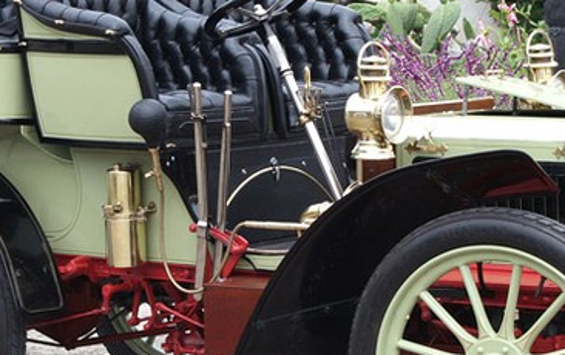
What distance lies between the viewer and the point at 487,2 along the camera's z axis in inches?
586

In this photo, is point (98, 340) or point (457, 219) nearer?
point (457, 219)

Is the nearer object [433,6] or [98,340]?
[98,340]

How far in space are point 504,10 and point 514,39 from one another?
1.60m

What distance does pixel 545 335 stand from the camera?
4.35m

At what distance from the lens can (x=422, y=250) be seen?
3975mm

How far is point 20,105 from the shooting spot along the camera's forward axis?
190 inches

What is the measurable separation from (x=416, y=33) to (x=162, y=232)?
7818 millimetres

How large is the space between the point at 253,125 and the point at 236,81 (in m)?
0.18

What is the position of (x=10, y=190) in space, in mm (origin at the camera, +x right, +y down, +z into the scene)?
(-720, 35, 4888)

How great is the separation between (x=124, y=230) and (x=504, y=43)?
238 inches

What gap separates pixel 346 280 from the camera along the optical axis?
439cm

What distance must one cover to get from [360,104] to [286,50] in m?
0.97

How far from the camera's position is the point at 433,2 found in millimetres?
15046

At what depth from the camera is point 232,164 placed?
4796 millimetres

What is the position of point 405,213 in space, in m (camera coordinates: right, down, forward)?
(0.28, 0.08, 4.24)

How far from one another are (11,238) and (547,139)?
1.45 m

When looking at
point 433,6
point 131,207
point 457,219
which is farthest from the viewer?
point 433,6

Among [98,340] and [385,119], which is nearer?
[385,119]

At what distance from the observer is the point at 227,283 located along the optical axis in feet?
14.9

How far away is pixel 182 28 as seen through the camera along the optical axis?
5.02 meters

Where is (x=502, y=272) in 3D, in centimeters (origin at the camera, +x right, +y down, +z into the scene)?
(50, 22, 418)

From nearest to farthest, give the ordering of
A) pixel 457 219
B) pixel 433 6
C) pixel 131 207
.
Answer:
pixel 457 219 → pixel 131 207 → pixel 433 6
